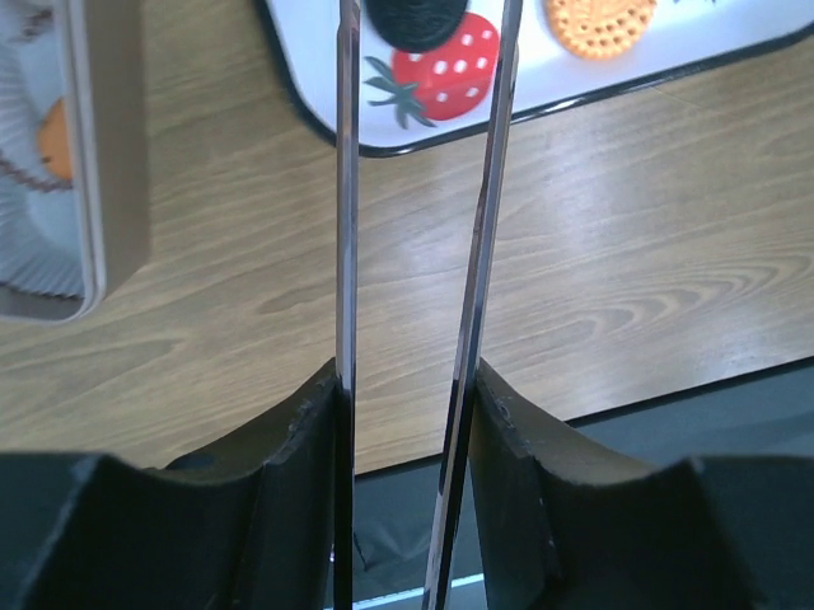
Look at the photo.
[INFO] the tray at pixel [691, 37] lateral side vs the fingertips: Right
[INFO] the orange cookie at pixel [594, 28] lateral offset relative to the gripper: Right 3.3 in
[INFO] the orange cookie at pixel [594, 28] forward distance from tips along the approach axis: 6.0 in
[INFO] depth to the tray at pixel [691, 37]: 9.1 in
